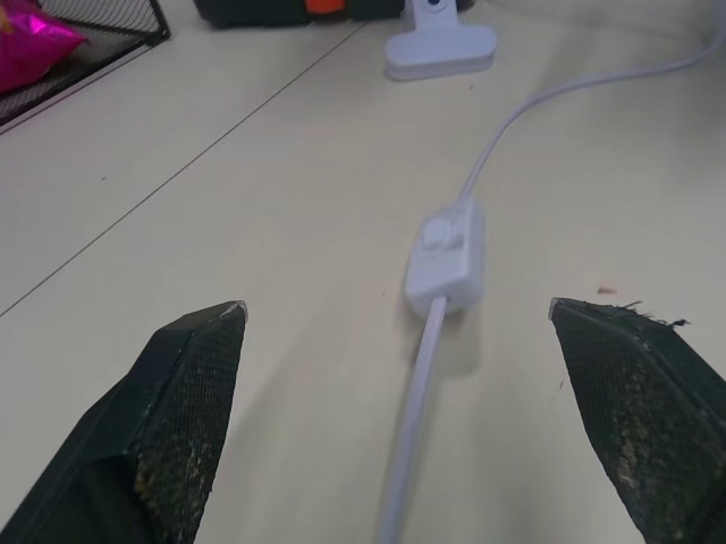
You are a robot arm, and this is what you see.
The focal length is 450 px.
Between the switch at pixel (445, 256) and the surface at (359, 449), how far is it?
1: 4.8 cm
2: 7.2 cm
2: 7.2 cm
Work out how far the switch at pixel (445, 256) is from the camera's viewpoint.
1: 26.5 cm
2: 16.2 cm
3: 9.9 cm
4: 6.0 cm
2: 16.2 cm
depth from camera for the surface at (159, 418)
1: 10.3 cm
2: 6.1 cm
2: 6.1 cm
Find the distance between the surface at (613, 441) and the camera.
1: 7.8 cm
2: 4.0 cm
1: 7.8 cm
